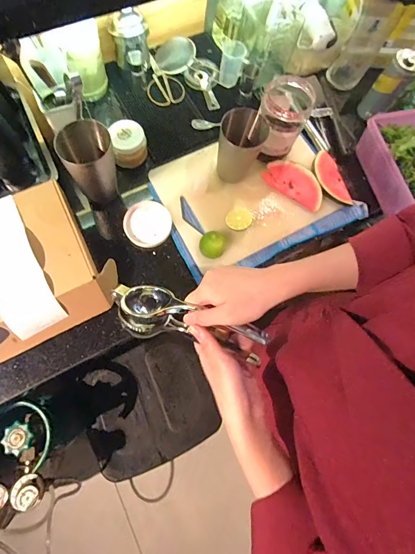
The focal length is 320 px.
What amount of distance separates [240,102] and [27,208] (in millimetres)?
507

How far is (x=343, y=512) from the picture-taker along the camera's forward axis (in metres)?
0.258

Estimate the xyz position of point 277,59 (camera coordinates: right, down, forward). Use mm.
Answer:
(164, -516, 712)

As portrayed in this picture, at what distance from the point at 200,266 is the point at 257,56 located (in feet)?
1.821

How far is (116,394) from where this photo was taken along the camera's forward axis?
884mm

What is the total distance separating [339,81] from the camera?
0.765 metres

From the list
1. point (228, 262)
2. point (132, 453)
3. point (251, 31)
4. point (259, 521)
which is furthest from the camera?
point (132, 453)

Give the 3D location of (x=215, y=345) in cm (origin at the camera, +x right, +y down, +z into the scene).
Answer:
(0.8, 7.5, 38.1)

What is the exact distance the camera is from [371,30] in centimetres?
70.7

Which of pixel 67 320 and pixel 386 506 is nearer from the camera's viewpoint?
pixel 386 506

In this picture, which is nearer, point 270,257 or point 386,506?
point 386,506

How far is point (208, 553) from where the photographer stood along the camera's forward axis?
1176 millimetres

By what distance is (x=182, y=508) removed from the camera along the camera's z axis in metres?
1.209

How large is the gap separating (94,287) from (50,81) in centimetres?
37.9

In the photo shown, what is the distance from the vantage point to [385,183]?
67.6 cm

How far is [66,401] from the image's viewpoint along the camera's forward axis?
0.841m

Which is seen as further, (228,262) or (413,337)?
(228,262)

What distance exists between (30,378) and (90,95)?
572 millimetres

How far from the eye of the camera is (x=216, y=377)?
1.257 feet

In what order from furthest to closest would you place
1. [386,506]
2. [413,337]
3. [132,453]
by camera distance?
[132,453]
[413,337]
[386,506]

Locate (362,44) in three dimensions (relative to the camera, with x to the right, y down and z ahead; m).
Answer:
(0.377, -0.565, 0.742)

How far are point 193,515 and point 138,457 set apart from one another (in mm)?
508

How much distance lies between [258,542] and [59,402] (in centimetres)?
63.7
